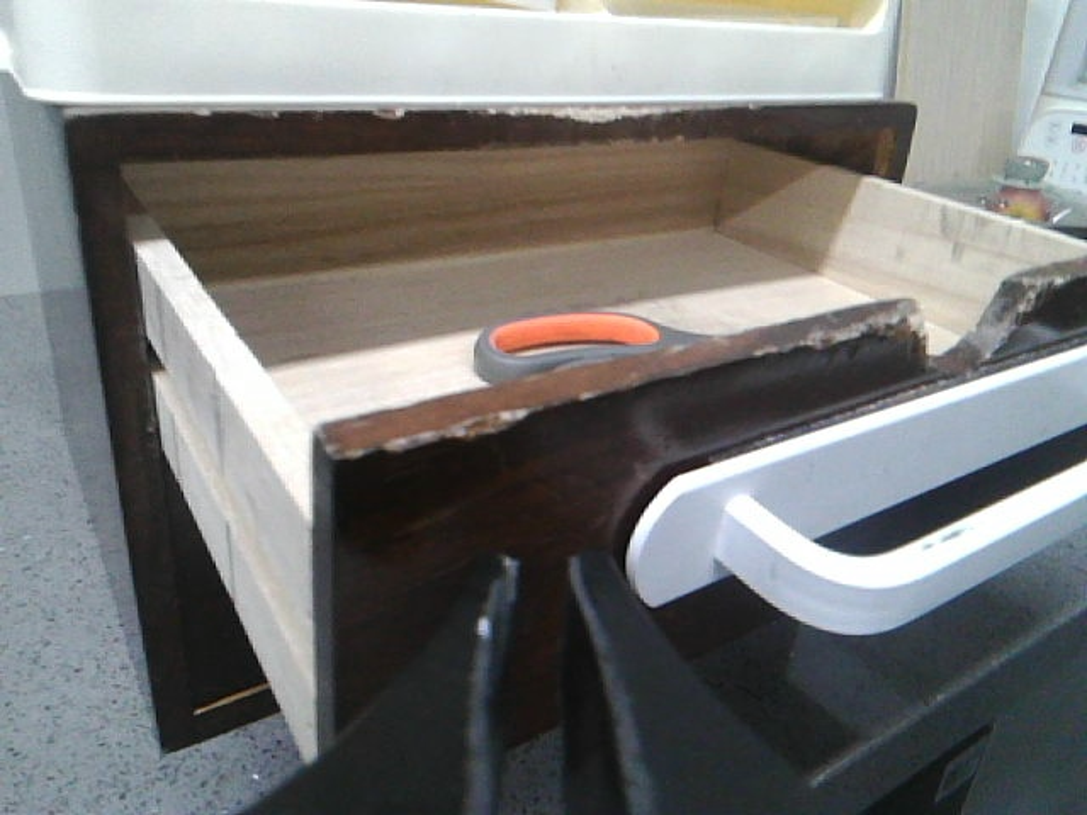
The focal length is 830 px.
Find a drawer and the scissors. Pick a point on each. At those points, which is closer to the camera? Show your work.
Drawer: at (318, 289), depth ≈ 33.4 cm
Scissors: at (530, 347), depth ≈ 30.2 cm
Compare the depths: 30.2 < 33.4
Answer: scissors
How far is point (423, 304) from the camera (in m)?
0.33
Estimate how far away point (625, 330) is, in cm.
30.5
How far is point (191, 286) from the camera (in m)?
0.20
